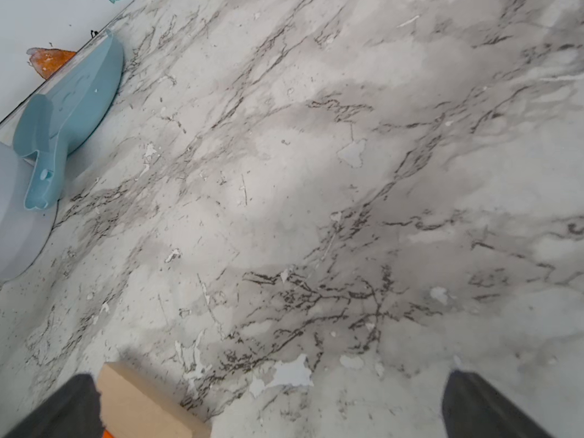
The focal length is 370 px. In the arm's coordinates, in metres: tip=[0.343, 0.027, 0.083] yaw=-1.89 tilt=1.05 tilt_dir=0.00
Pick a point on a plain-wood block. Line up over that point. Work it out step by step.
Plain-wood block: at (153, 422)
Going straight down, the gripper lands at: (356, 403)
Offset right in the image ≈ -0.101 m
Offset up in the image ≈ -0.008 m
Image right, in the arm's axes = (cos(yaw), sin(yaw)) = (cos(-1.89), sin(-1.89)) = (-0.314, -0.949)
Image up, in the arm's axes = (-sin(yaw), cos(yaw)) = (0.949, -0.314)
Move = offset right · image right + offset up · image up = -0.101 · (-0.314, -0.949) + (-0.008) · (0.949, -0.314) = (0.024, 0.098) m
Goal = tip + move = (0.343, 0.027) + (0.024, 0.098) = (0.367, 0.125) m
Distance to move = √(0.024² + 0.098²) = 0.101 m
Lined up before the move (within 0.02 m)? 0.101 ≥ 0.02, so no
